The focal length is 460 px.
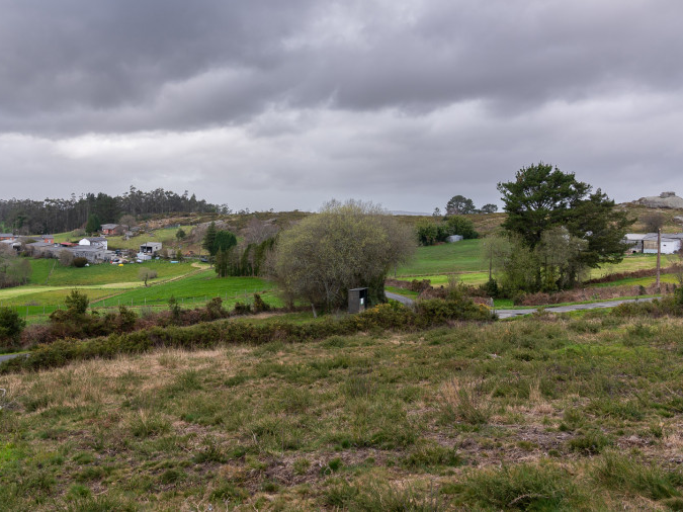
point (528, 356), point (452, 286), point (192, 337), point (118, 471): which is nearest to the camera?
point (118, 471)

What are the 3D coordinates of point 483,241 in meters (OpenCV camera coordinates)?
(14.94, -1.54, 49.14)

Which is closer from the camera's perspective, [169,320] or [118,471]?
[118,471]

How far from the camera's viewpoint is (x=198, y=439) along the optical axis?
902cm

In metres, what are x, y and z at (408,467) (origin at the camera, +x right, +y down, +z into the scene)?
(1.03, 3.29, 7.14)

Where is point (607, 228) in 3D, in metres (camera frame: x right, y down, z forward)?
(29.34, -3.06, 51.94)

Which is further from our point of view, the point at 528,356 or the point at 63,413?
the point at 528,356

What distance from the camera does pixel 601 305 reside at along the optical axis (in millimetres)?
33863

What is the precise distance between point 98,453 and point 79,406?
4176 millimetres

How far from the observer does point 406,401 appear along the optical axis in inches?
429

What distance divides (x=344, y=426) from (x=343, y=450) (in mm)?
1089

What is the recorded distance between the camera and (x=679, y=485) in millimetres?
5831

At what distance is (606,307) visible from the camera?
31.8m

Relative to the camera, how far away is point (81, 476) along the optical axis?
7.46 m

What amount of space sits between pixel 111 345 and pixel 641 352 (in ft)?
69.7

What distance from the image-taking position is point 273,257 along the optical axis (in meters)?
45.7

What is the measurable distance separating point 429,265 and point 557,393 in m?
68.8

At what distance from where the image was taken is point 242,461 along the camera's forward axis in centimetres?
775

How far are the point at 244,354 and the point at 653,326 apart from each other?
16.5 metres

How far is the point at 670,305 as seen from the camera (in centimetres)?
2342

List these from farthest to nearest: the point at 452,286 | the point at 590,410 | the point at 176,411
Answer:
the point at 452,286 > the point at 176,411 > the point at 590,410

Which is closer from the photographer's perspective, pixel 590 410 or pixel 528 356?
pixel 590 410

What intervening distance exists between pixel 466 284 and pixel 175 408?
42.3 m
